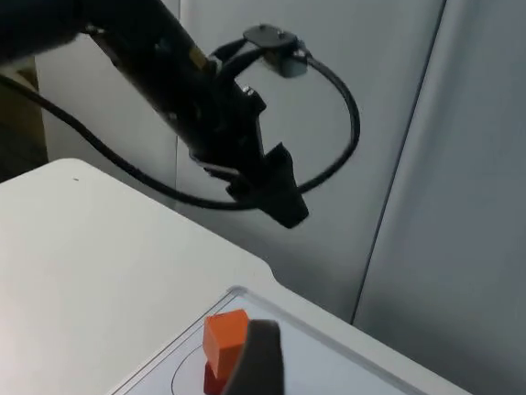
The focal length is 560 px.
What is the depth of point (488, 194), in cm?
66.6
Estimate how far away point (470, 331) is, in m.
0.76
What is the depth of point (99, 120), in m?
1.11
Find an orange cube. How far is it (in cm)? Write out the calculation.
Pixel: (225, 329)
Edge pixels: (221, 379), (227, 312)
Size in pixels = √((227 − 221)² + (379 − 312)²) = 67 px
True size ≈ 7.4 cm
Depth = focal length × true size / size in pixels = 560 × 7.4 / 67 = 61.9 cm
